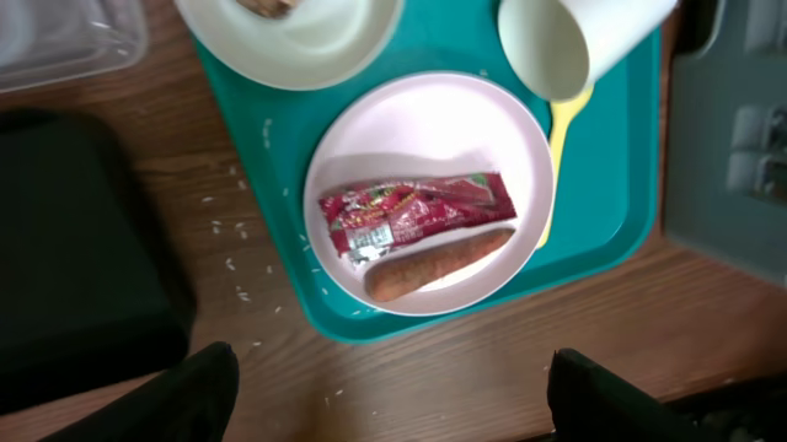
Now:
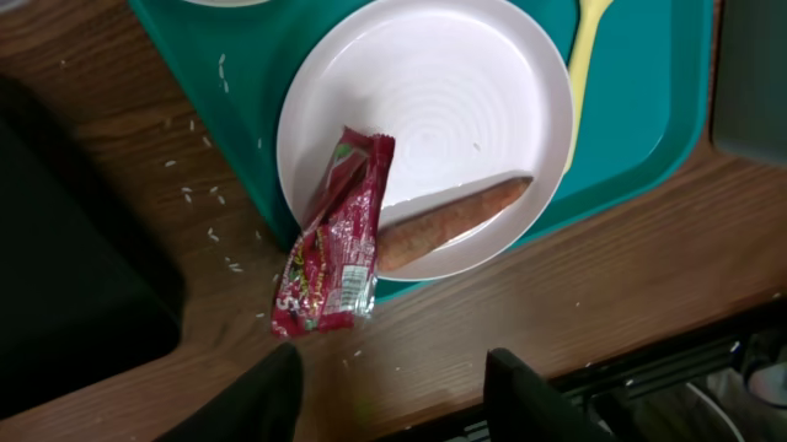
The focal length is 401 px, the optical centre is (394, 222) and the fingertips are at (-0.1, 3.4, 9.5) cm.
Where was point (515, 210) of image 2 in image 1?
[498, 261]
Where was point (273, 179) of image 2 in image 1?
[292, 223]
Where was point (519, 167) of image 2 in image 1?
[504, 221]
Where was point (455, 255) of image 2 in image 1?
[442, 297]
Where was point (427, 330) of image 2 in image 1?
[406, 377]
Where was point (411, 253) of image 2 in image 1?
[404, 284]
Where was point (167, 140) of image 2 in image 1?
[209, 180]
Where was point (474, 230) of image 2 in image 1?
[461, 272]
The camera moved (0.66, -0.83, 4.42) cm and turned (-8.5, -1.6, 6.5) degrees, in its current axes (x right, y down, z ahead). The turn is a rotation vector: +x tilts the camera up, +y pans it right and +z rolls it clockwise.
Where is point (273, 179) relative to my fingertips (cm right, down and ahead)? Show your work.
Same point in image 1: (292, 223)
Lens distortion: small
Without the rotation = (292, 223) rotated by (8.5, 1.6, -6.5) degrees = (300, 174)
Shift in x = 300 - 273 = 27 px
Pixels from centre = 300 - 394 = -94 px
Depth = (focal length * move right - pixels from centre * move ahead) / shift = (401 * 0.66 - (-94) * 4.42) / 27 = (264.66 - (-415.48)) / 27 = 680.14 / 27 = 25.2 cm
Right of the camera = (x - centre x) * depth / focal length = (273 - 394) * 25.2 / 401 = -7.6 cm
Down from the camera = (y - centre y) * depth / focal length = (179 - 222) * 25.2 / 401 = -2.7 cm
From the fingertips = (right, down, depth) - fingertips = (-7.6, -2.7, 25.2) - (-0.1, 3.4, 9.5) = (-7.5, -6.1, 15.7) cm
If I closed now, would that point be between the fingertips? no
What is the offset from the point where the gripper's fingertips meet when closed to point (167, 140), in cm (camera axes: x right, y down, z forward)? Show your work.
Same point in image 1: (209, 180)
Lens distortion: small
Without the rotation = (209, 180) rotated by (8.5, 1.6, -6.5) degrees = (211, 141)
Shift in x = 211 - 167 = 44 px
Pixels from centre = 211 - 394 = -183 px
Depth = (focal length * move right - pixels from centre * move ahead) / shift = (401 * 0.66 - (-183) * 4.42) / 44 = (264.66 - (-808.86)) / 44 = 1073.52 / 44 = 24.4 cm
Right of the camera = (x - centre x) * depth / focal length = (167 - 394) * 24.4 / 401 = -13.8 cm
Down from the camera = (y - centre y) * depth / focal length = (140 - 222) * 24.4 / 401 = -5.0 cm
From the fingertips = (right, down, depth) - fingertips = (-13.8, -5.0, 24.4) - (-0.1, 3.4, 9.5) = (-13.7, -8.4, 14.9) cm
If I closed now, would that point be between the fingertips? no
